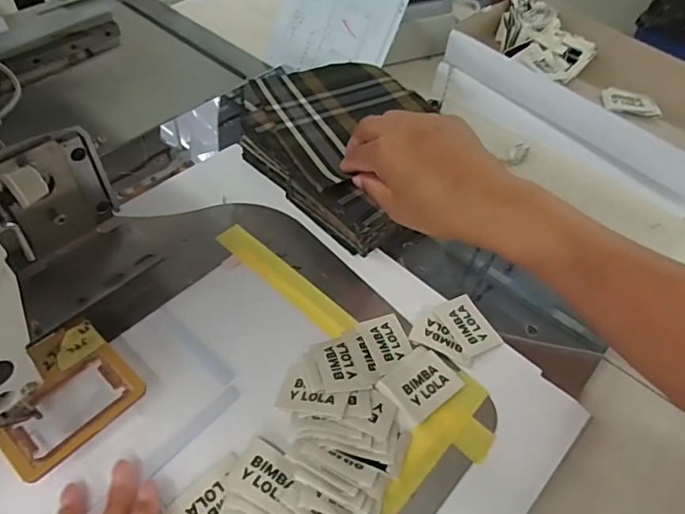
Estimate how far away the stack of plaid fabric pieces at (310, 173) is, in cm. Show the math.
Edge pixels: (244, 108), (435, 108)
Real size ≈ 18.1 cm
Apparent size = 435 − 244 = 191 px
Focal length ≈ 510 px
Distance from the camera = focal length × real size / apparent size = 510 × 18.1 / 191 = 48.3 cm
